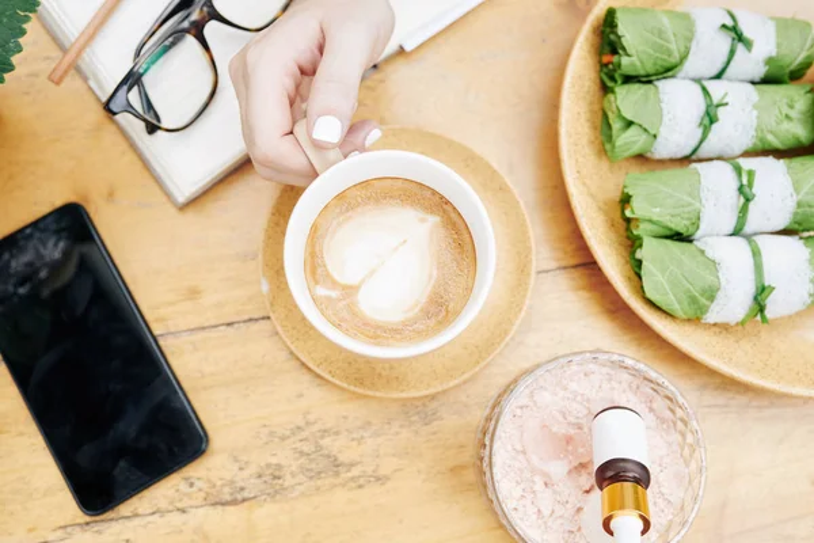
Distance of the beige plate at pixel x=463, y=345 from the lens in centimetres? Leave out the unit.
55.1
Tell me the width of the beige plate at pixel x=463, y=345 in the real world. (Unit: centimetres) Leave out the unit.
13.6
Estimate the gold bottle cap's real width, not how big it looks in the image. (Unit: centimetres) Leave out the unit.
2.1
